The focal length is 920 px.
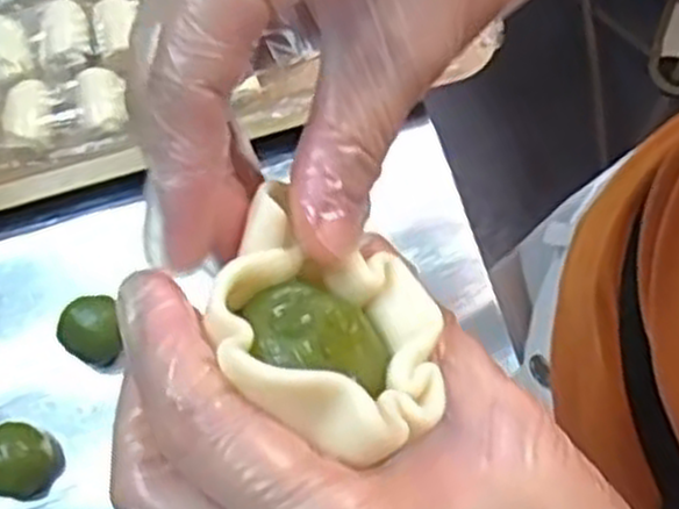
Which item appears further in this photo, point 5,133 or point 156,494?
point 5,133

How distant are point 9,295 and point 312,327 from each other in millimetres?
896

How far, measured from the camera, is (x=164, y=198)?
187 mm

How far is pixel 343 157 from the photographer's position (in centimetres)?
19.7

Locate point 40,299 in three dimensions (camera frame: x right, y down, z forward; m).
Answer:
(-0.336, 0.050, 1.045)

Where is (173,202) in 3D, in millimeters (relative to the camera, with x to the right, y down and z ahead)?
(-34, -11, 189)

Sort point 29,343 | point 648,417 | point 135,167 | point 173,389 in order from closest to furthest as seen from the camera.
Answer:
point 173,389
point 648,417
point 135,167
point 29,343

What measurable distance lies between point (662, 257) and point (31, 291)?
82.2 cm

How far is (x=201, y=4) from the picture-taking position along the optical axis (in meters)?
0.177

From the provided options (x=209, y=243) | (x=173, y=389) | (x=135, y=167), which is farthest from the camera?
(x=135, y=167)

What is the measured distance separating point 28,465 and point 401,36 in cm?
41.9

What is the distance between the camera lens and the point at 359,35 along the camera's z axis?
0.638 ft

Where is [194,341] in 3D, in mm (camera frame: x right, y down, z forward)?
(-28, 17, 179)

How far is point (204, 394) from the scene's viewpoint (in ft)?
0.559

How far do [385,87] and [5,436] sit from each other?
0.412m

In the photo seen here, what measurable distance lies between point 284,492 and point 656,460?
25.1 centimetres

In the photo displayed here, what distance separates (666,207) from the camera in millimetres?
365

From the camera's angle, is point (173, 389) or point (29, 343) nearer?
point (173, 389)

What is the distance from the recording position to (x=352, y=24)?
0.193m

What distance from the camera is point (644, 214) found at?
380 millimetres

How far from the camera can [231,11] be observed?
0.178 meters

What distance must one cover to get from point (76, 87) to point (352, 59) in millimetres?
440

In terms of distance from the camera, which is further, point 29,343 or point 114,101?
point 29,343
